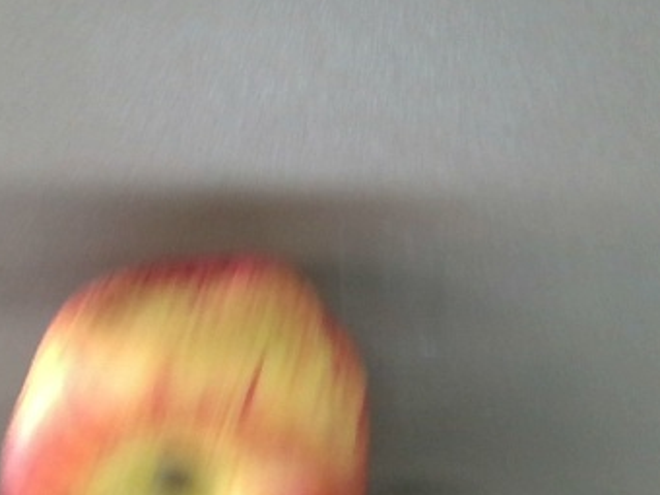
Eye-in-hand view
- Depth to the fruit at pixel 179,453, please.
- 11.9 cm or so.
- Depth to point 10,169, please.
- 16.7 cm or so.
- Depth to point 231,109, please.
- 17.0 cm or so.
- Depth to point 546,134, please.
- 17.7 cm or so.
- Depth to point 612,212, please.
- 18.1 cm or so.
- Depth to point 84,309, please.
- 13.1 cm or so.
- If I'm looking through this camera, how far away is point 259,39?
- Maybe 16.9 cm.
